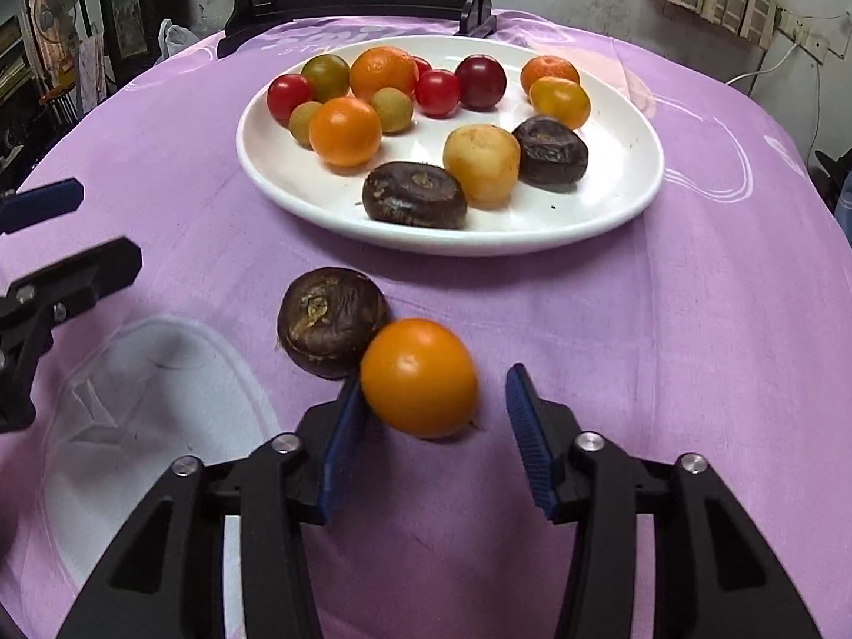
Rotate the picture 90 degrees clockwise: which edge, bottom or top, is the white plate located at (622, 178) now closer to?
=> bottom
Which vertical edge of the frame is not the closest one to the purple cloth located at (714, 326), right or left?
=> left
A rangefinder aimed at the orange tomato located at (416, 369) accidentally measured the small red tomato located at (436, 90) instead. Is the resulting reading for the orange tomato located at (416, 369) too low or too high?
=> too high
To push the white plate located at (622, 178) off the farther of the photo's left and right edges, which side of it do I poke, right or left?
=> right
